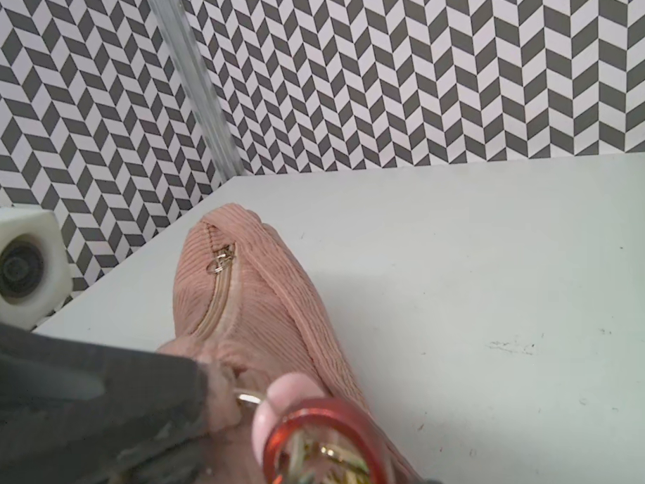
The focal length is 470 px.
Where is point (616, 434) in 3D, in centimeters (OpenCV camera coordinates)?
(15.0, 9.1, 24.4)

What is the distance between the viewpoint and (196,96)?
704 millimetres

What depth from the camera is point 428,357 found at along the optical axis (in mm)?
322

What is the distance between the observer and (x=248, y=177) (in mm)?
734

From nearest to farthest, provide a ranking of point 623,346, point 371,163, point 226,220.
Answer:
1. point 226,220
2. point 623,346
3. point 371,163

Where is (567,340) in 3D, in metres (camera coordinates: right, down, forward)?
(0.155, 0.058, 0.302)

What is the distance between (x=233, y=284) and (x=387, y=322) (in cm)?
17.8

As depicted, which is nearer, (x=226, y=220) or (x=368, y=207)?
(x=226, y=220)

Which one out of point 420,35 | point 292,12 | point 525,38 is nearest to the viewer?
point 525,38

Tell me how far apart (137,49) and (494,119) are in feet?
1.566

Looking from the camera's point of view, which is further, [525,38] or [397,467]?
[525,38]

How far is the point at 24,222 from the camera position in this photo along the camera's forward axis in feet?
0.494

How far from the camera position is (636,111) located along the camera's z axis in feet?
1.520

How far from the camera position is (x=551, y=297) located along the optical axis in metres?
0.335

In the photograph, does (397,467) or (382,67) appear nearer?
(397,467)

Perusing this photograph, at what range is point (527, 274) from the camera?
1.190 ft

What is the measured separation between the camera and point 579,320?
31.2 cm

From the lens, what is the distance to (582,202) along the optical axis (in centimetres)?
42.5

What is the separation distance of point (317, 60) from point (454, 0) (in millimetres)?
185

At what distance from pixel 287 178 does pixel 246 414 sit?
1.917 feet

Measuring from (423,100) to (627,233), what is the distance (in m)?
0.272

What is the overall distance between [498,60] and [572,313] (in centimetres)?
29.1

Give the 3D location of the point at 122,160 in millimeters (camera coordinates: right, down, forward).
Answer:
(-271, -104, 636)
